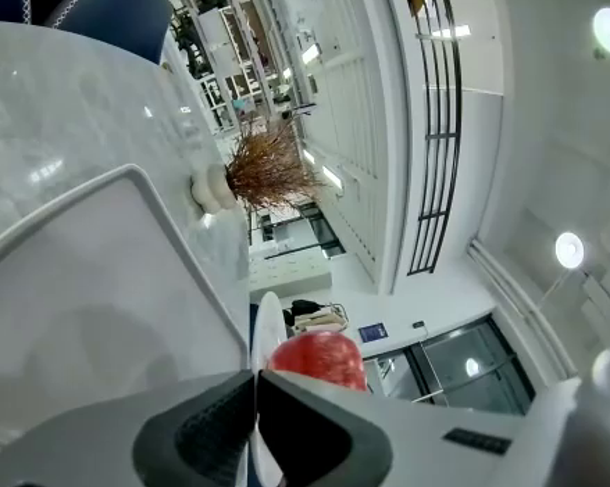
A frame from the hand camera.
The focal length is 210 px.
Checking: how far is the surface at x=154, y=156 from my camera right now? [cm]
26.7 centimeters
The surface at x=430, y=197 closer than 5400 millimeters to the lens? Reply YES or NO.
YES
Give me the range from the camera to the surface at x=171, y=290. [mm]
208 millimeters
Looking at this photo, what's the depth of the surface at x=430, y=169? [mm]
3020 millimeters
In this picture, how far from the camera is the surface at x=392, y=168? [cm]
267.0 centimeters
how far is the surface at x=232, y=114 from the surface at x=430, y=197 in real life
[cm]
306.1 centimeters
